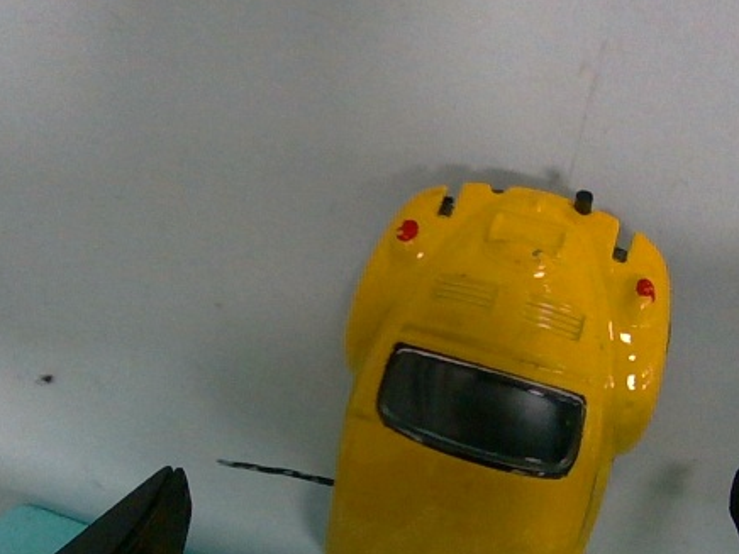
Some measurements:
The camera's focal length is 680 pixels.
Prompt: How far left or right of the fingertips is the yellow beetle toy? Report lengths in centimetres. Tell me briefly.
Response: Probably 0.4 cm right.

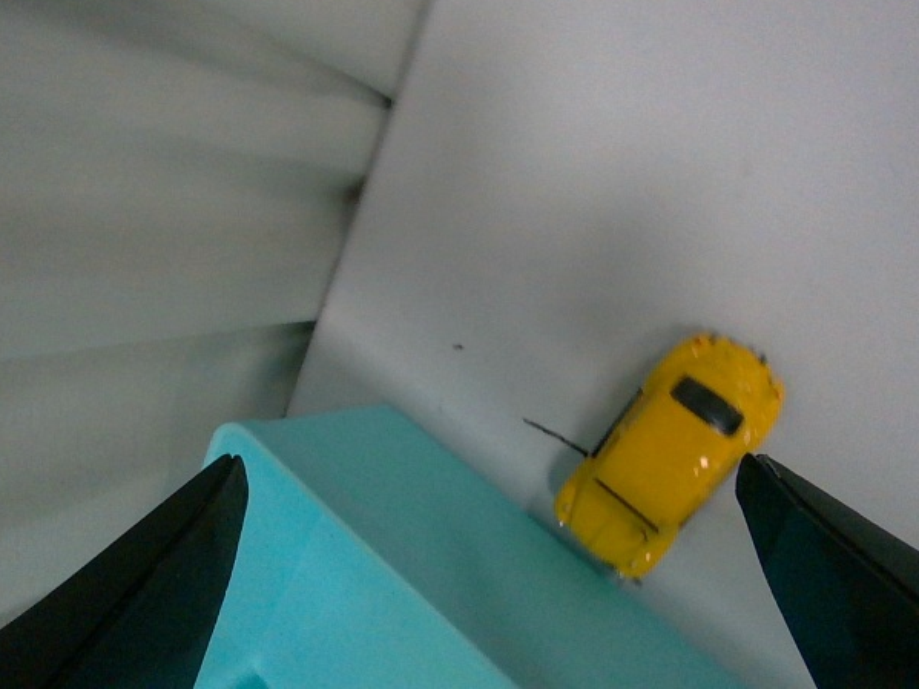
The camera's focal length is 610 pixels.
Prompt: How far left or right of the fingertips is the turquoise bin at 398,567? Report lengths in centimetres. Tell me briefly.
Response: Probably 1.9 cm left.

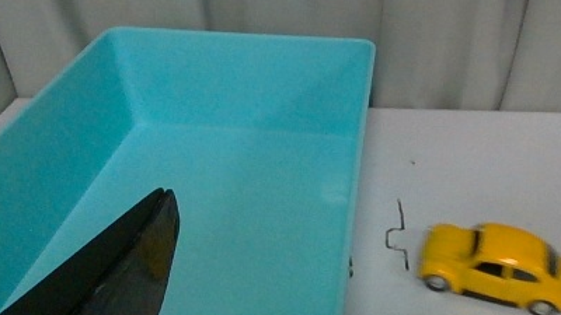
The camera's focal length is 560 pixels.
Prompt: How far left or right of the fingertips is the yellow beetle toy at 498,266? Report lengths in centimetres. Tell me briefly.
Response: Probably 9.5 cm right.

